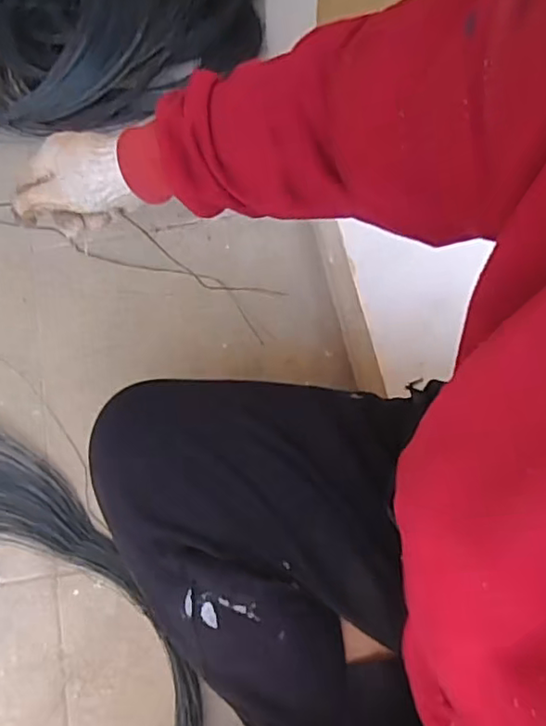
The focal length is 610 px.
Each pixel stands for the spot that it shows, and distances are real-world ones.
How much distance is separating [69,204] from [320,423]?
268 mm

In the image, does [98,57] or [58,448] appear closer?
[58,448]

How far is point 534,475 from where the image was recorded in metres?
0.23

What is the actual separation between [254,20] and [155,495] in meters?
0.71

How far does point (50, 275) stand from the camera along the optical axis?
70.0 cm

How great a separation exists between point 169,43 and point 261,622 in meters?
0.68

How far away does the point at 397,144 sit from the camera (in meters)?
0.35

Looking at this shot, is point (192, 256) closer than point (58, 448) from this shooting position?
No

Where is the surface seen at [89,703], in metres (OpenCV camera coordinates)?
(-0.173, 0.321, 0.541)

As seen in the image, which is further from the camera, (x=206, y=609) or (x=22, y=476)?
(x=22, y=476)

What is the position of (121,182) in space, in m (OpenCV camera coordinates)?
(-0.118, -0.139, 0.476)

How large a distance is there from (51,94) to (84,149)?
0.32m

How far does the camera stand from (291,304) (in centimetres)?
68.7

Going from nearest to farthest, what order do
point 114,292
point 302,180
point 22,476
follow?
1. point 302,180
2. point 22,476
3. point 114,292

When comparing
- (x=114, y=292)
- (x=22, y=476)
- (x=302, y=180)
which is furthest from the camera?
(x=114, y=292)

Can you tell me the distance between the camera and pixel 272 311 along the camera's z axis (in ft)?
2.25

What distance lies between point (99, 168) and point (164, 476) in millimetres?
242

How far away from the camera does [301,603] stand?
1.467ft

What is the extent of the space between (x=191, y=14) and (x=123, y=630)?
73.0 centimetres

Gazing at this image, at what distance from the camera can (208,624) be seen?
0.43 meters

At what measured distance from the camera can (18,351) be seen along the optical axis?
0.67m

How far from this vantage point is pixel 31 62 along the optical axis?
2.538ft

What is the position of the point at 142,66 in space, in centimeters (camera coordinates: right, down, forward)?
(-16.2, -36.2, 76.6)
